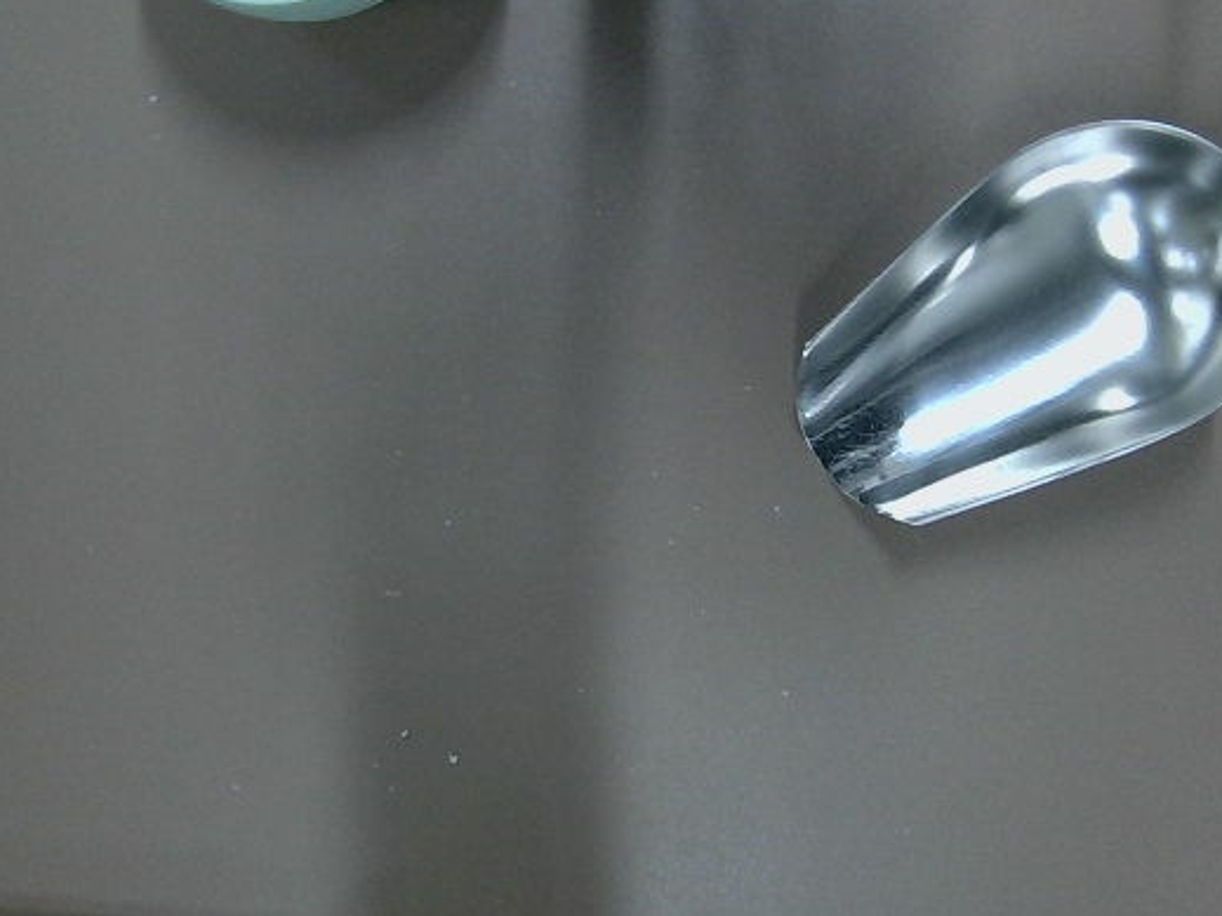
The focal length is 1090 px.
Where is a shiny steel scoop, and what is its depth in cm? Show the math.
Location: (1093, 302)
Edges: (1026, 149), (1144, 444)
Apparent span = sqrt((1144 - 1026)**2 + (444 - 149)**2) = 318 px
Actual span ~ 10.1 cm
Distance from the camera = focal length * actual span / apparent span = 1090 * 10.1 / 318 = 34.6 cm
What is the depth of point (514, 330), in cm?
38.7
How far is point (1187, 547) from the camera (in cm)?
36.7
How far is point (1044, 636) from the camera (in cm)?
37.0
